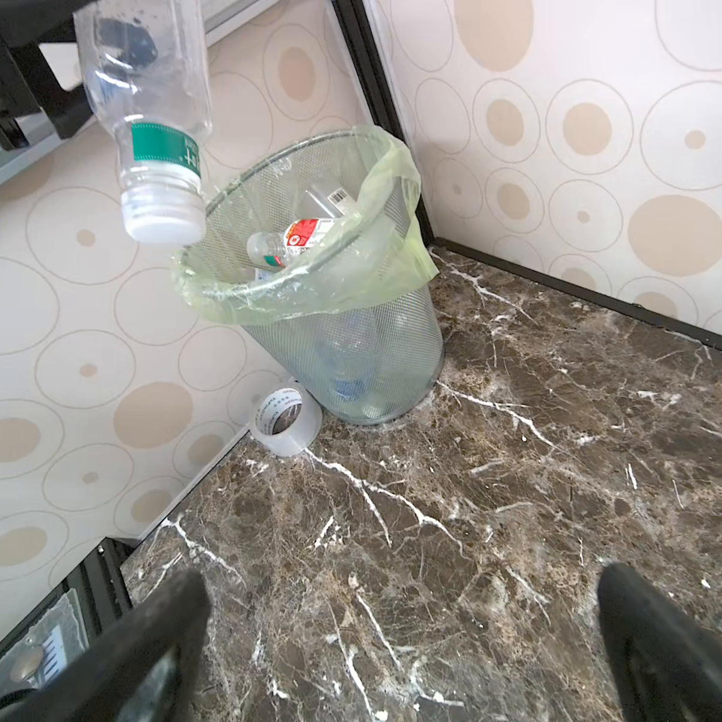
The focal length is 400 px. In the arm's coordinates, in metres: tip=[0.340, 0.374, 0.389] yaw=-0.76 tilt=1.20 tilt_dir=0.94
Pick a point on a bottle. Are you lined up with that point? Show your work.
Bottle: at (140, 38)
Going straight down, the gripper lands at: (531, 690)
Error right in the image ≈ -0.112 m
Error up in the image ≈ 0.234 m
Image right, in the arm's axes = (cos(yaw), sin(yaw)) = (cos(-0.76), sin(-0.76)) = (0.725, -0.689)
Image up, in the arm's axes = (-sin(yaw), cos(yaw)) = (0.689, 0.725)
Move = error right × image right + error up × image up = -0.112 × (0.725, -0.689) + 0.234 × (0.689, 0.725) = (0.080, 0.247) m
Target = tip + move = (0.340, 0.374) + (0.080, 0.247) = (0.420, 0.621) m
Distance to move = √(0.080² + 0.247²) = 0.260 m
Lined up (within 0.02 m)? 0.260 ≥ 0.02, so no
